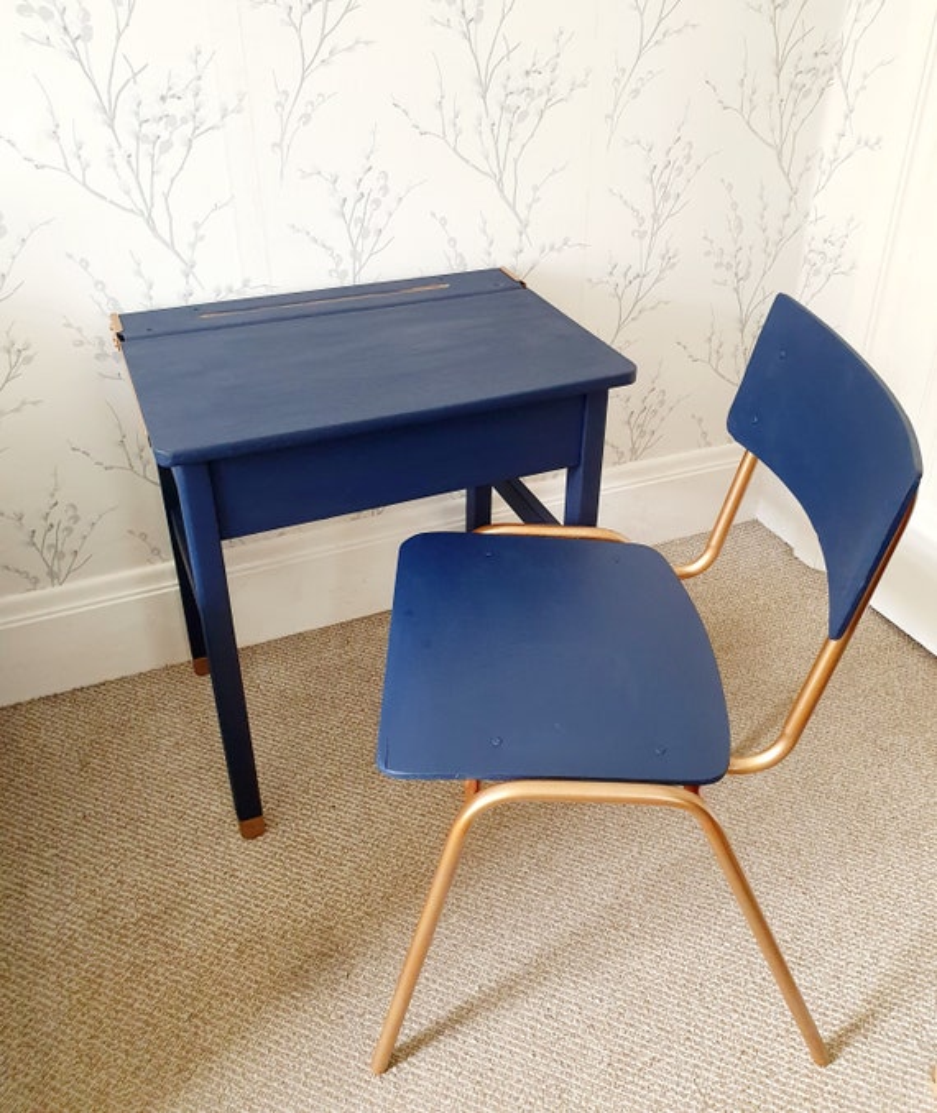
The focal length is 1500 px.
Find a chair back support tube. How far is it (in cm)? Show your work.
Pixel: (817, 678)
Edges: (758, 770), (913, 500)
Span in the image = √((913 − 758)² + (770 − 500)²) = 311 px
Actual span ≈ 30.2 cm
Distance = focal length × actual span / span in the image = 1500 × 30.2 / 311 = 145.7 cm
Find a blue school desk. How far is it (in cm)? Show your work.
Pixel: (354, 428)
Edges: (166, 507), (590, 334)
Span in the image = √((590 − 166)² + (507 − 334)²) = 458 px
Actual span ≈ 51.3 cm
Distance = focal length × actual span / span in the image = 1500 × 51.3 / 458 = 168.0 cm
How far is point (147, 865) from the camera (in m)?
1.80
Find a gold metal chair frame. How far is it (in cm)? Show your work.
Pixel: (643, 793)
Edges: (382, 1069), (909, 507)
Span in the image = √((909 − 382)² + (1069 − 507)²) = 770 px
Actual span ≈ 75.0 cm
Distance = focal length × actual span / span in the image = 1500 × 75.0 / 770 = 146.1 cm
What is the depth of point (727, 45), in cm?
198.4
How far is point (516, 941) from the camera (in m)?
1.71
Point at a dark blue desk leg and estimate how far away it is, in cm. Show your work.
Pixel: (219, 638)
Edges: (189, 464), (252, 835)
Span in the image = √((252 − 189)² + (835 − 464)²) = 376 px
Actual span ≈ 41.6 cm
Distance = focal length × actual span / span in the image = 1500 × 41.6 / 376 = 166.0 cm
